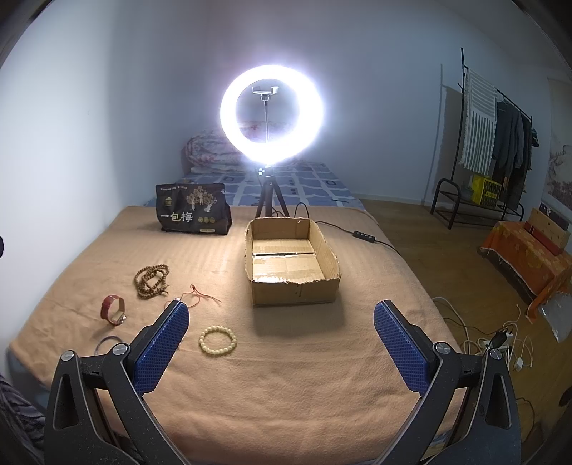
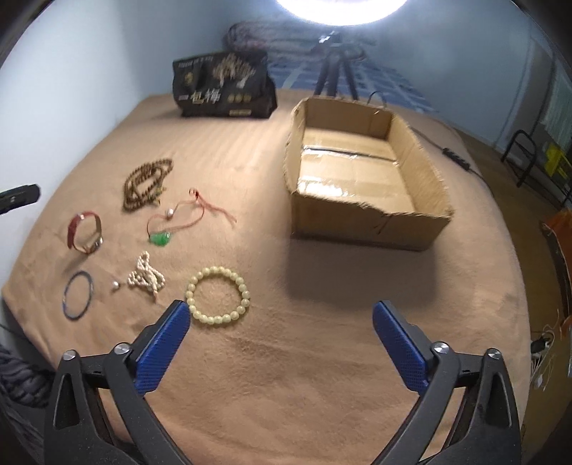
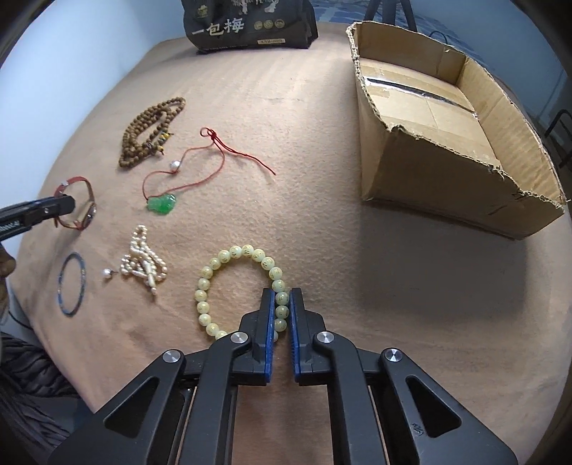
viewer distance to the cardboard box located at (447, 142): 13.9cm
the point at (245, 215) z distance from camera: 14.4cm
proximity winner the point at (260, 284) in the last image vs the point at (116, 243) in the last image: the point at (260, 284) in the last image
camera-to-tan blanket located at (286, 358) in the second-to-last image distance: 16.3cm
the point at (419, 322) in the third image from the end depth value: 34.9cm
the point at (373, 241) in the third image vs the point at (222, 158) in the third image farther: the point at (222, 158) in the third image
